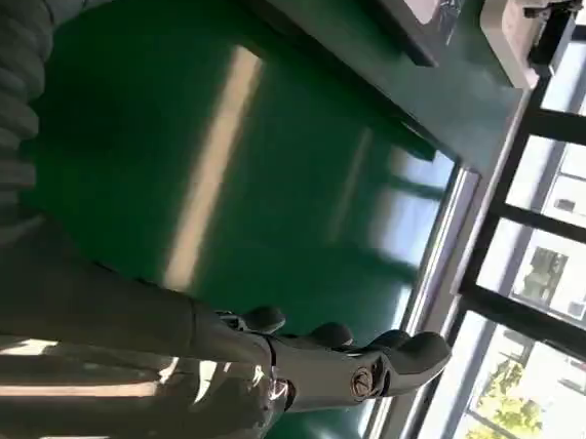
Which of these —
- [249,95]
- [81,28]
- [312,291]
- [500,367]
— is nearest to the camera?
[81,28]

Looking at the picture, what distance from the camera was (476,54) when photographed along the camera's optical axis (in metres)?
0.57

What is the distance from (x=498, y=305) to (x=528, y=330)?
0.20 m

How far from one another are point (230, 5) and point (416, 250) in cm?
51.7

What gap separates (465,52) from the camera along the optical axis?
0.54m

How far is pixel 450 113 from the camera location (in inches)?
22.21

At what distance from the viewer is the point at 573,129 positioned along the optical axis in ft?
7.48

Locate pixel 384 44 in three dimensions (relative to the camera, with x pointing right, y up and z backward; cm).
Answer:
(8.9, 16.9, -42.1)

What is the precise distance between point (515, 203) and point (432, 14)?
236.6 centimetres

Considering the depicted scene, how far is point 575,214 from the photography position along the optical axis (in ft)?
7.63

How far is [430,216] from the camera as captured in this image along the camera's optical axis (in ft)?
2.41

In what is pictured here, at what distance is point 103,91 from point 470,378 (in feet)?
8.89

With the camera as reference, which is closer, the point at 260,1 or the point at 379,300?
the point at 260,1

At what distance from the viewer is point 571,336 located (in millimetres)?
2215

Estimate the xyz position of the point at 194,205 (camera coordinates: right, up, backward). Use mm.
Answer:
(-80, 12, -377)

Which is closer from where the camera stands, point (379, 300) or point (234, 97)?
point (234, 97)

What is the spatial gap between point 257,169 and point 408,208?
326mm

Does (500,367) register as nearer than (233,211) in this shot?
No

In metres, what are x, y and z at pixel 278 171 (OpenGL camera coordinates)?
(-0.013, 0.047, -0.436)

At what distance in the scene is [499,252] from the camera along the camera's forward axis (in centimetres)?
248.4

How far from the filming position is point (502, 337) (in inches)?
96.70

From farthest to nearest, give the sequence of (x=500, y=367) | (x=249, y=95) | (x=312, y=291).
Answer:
(x=500, y=367), (x=312, y=291), (x=249, y=95)

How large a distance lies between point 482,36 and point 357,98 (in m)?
0.22
